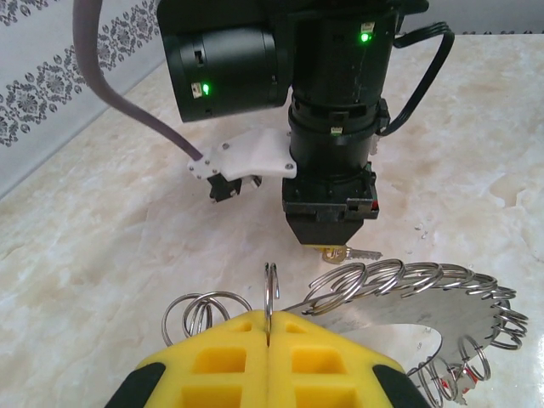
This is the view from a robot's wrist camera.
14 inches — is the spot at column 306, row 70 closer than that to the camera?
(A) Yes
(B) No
(A) Yes
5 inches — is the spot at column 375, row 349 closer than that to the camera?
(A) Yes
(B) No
(B) No
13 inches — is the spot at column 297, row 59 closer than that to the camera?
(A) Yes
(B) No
(A) Yes
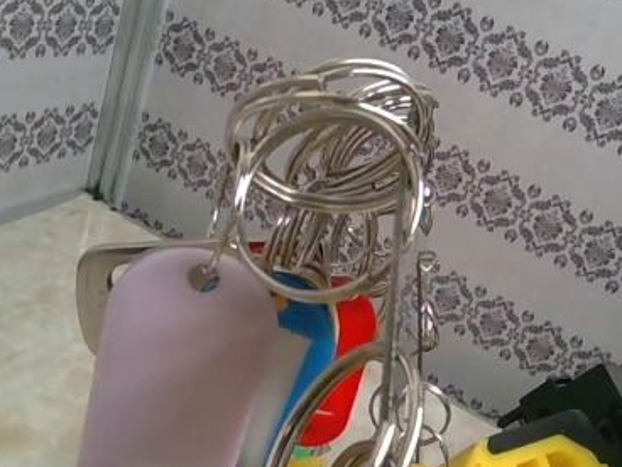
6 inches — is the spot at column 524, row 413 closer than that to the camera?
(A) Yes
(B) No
(B) No
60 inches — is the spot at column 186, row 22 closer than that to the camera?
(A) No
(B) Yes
(B) Yes
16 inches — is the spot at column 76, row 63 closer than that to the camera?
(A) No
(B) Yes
(A) No
